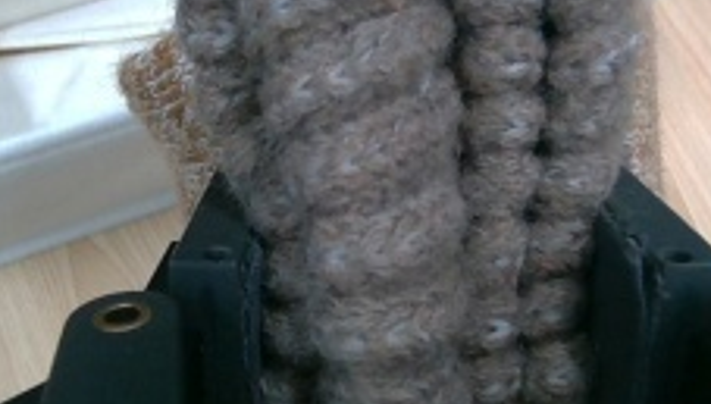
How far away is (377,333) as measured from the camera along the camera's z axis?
0.073 meters

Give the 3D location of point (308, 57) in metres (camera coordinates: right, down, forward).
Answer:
(-0.005, -0.015, 0.072)

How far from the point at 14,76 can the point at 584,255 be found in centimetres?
29.2

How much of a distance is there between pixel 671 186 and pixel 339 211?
34.0 centimetres

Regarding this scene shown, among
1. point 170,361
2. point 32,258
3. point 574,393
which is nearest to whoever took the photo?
point 170,361

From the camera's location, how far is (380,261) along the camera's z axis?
72 millimetres

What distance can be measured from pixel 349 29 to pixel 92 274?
0.259 metres

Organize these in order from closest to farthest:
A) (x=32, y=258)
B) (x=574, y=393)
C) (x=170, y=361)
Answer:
(x=170, y=361) < (x=574, y=393) < (x=32, y=258)

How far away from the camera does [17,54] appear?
0.306 m

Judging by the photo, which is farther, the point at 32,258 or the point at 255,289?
the point at 32,258

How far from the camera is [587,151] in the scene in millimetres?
84

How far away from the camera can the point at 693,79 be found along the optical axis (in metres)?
0.386

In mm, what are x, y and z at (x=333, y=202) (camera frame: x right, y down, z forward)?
(-2, 0, 72)

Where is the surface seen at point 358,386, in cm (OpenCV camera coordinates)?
(0.0, 2.0, 7.6)

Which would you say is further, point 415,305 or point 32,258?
point 32,258

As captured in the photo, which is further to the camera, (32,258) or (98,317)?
(32,258)

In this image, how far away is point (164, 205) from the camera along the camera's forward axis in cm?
31.0

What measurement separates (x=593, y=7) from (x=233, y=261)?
0.051m

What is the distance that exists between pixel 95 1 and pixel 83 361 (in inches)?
11.55

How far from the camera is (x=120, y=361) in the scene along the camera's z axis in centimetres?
6.3

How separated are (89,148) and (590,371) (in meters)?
0.183

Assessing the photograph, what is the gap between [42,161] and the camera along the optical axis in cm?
21.7

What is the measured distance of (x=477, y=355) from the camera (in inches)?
3.36
